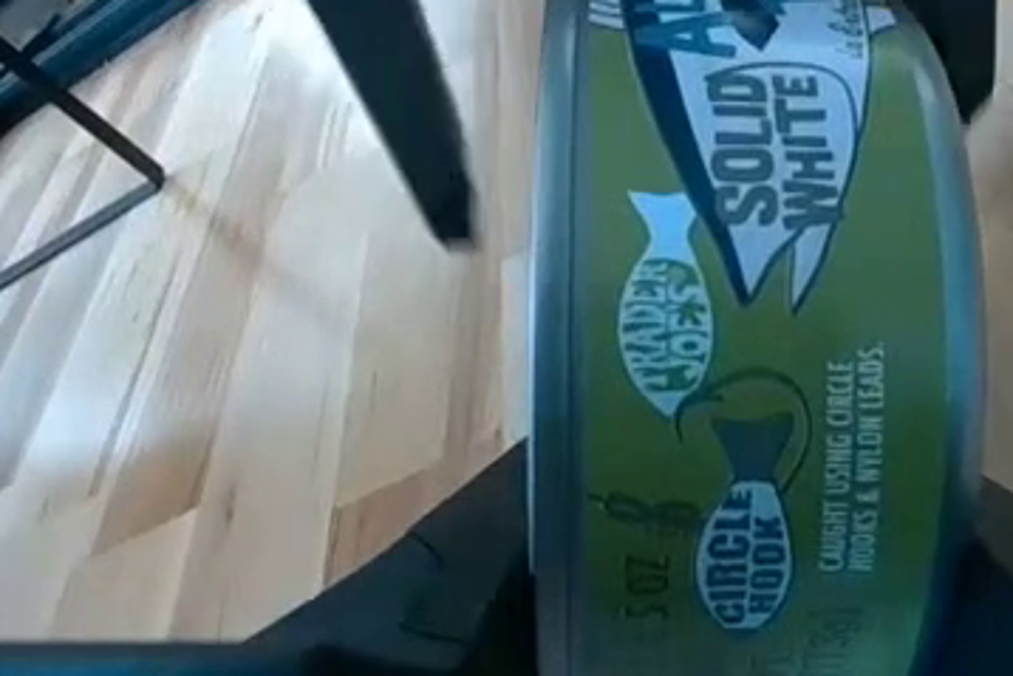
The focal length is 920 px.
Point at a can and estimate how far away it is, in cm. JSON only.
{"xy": [759, 275], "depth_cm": 6.9}
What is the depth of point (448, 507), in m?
0.08
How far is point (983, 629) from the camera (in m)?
0.07
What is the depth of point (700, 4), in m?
0.08
